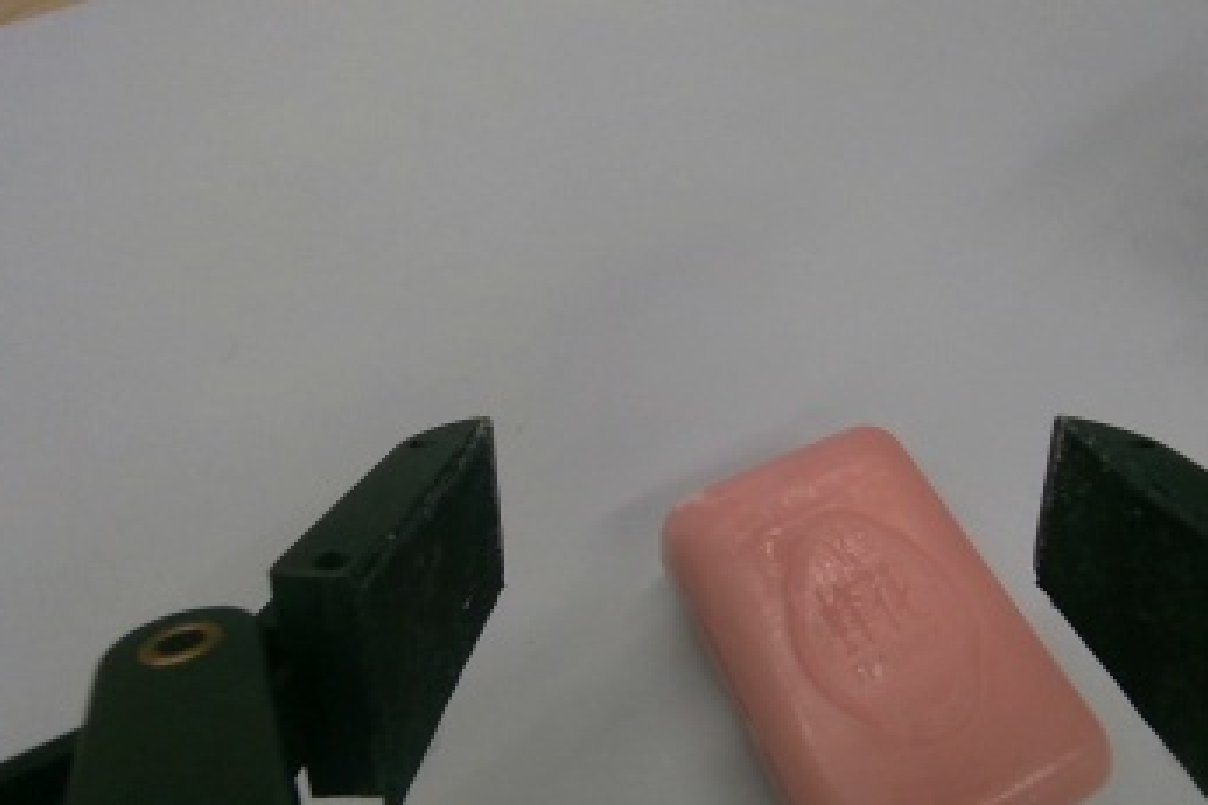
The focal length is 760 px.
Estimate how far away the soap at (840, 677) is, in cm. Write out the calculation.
Actual size ~ 5.2 cm
Edges: (746, 729), (1001, 590)
Size in the image = sqrt((1001 - 746)**2 + (729 - 590)**2) = 290 px
Distance from the camera = focal length * actual size / size in the image = 760 * 5.2 / 290 = 13.6 cm
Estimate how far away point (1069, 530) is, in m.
0.092
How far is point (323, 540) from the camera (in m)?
0.070
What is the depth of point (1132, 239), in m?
0.225
